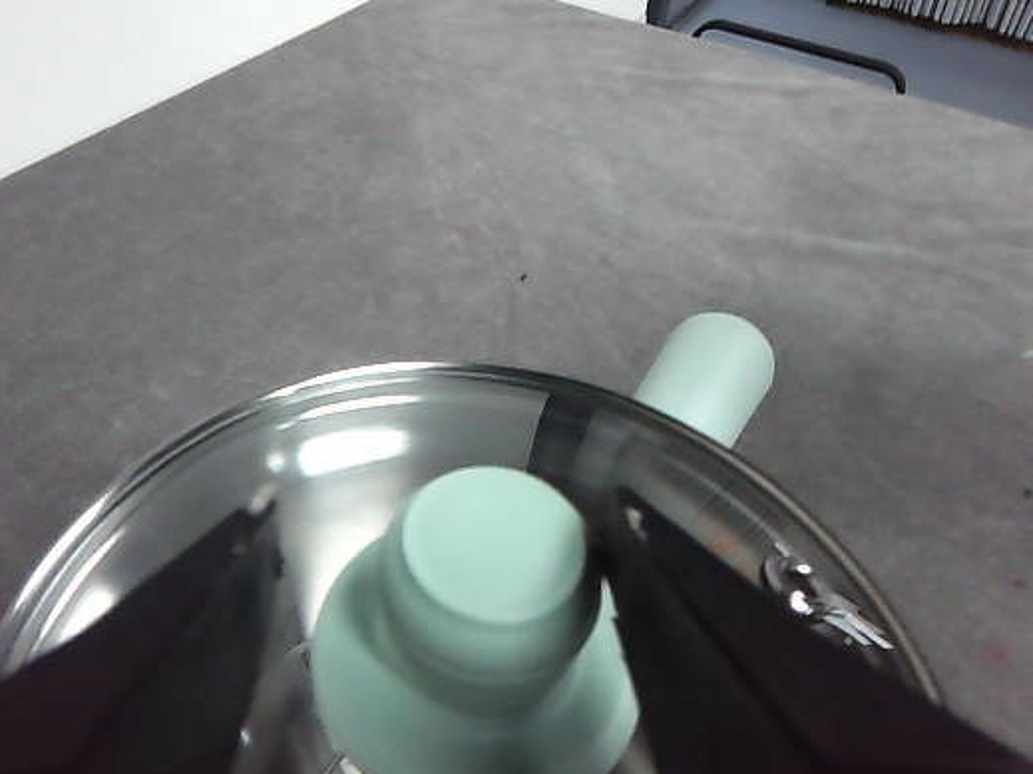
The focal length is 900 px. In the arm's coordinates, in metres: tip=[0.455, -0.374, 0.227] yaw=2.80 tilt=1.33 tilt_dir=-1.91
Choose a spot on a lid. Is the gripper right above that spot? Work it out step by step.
Lid: at (351, 440)
Spot straight below the gripper: (450, 523)
Offset right in the picture ≈ -0.023 m
Offset up in the picture ≈ 0.070 m
Picture right, in the arm's axes = (cos(yaw), sin(yaw)) = (cos(2.80), sin(2.80)) = (-0.942, 0.335)
Picture up, in the arm's axes = (-sin(yaw), cos(yaw)) = (-0.335, -0.942)
Move = offset right × picture right + offset up × picture up = -0.023 × (-0.942, 0.335) + 0.070 × (-0.335, -0.942) = (-0.002, -0.074) m
Goal = tip + move = (0.455, -0.374) + (-0.002, -0.074) = (0.453, -0.448) m
Length of the move = √((-0.002)² + (-0.074)²) = 0.074 m
Lined up (within 0.02 m)? 0.074 ≥ 0.02, so no
